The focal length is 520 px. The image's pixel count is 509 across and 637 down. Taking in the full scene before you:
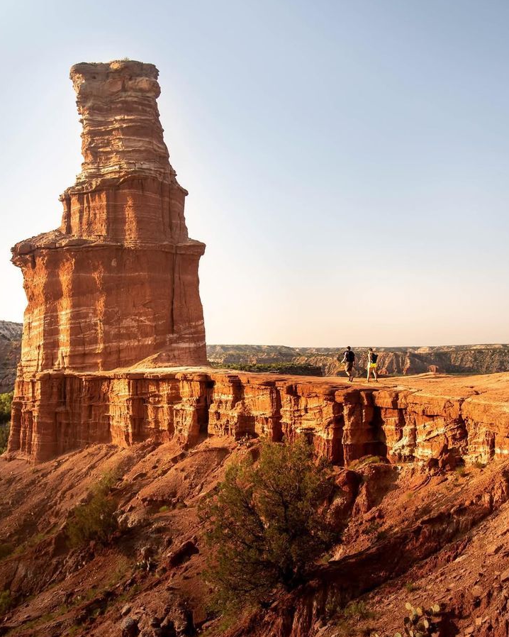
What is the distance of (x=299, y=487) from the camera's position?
14.3 metres

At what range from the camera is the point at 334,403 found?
61.2 ft

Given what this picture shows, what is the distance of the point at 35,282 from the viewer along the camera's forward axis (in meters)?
34.4

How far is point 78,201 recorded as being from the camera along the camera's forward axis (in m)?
34.1

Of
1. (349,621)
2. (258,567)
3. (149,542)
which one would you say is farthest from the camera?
(149,542)

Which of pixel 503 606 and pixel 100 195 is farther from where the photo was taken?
pixel 100 195

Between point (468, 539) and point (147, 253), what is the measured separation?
83.3ft

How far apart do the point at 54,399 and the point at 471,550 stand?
2726 centimetres

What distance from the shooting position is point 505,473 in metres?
12.6

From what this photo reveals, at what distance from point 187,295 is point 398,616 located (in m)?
25.6

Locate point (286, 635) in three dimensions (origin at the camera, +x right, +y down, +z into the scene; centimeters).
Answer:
(73, 736, 1196)

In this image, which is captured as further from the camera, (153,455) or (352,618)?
(153,455)

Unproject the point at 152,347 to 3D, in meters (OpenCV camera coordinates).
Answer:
(-6.34, 1.79, 32.18)

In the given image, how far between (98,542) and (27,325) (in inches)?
757

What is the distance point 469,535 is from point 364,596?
9.08 ft

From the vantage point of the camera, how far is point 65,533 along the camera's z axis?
22243 millimetres

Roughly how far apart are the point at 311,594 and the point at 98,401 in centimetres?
2133

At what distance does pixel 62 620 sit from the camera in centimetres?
1677

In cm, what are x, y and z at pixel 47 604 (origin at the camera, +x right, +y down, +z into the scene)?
(-749, 1030, 1846)

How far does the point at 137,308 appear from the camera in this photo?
106ft

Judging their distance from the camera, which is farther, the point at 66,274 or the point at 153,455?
the point at 66,274

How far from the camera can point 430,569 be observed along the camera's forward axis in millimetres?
11637

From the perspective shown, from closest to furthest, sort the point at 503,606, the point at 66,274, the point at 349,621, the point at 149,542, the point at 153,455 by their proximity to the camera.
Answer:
the point at 503,606 < the point at 349,621 < the point at 149,542 < the point at 153,455 < the point at 66,274
